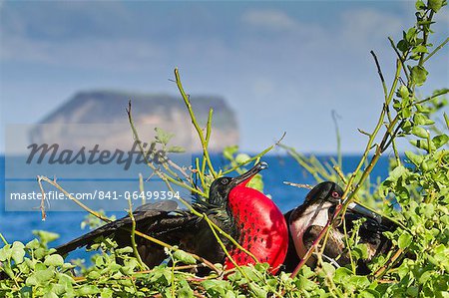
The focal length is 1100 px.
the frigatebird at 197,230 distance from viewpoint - 322 cm
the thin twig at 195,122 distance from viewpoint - 313 cm
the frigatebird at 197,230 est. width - 22 cm
